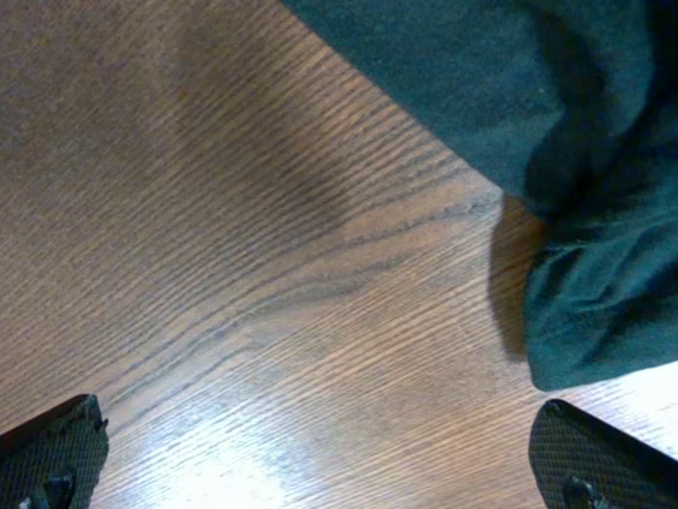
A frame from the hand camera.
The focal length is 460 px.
Pixel (514, 294) appears at a camera distance of 16 cm.
The depth at pixel (574, 422) is 8 cm.
In the real scene, pixel (610, 157) and pixel (574, 422) are separated by 7 cm, point to point.
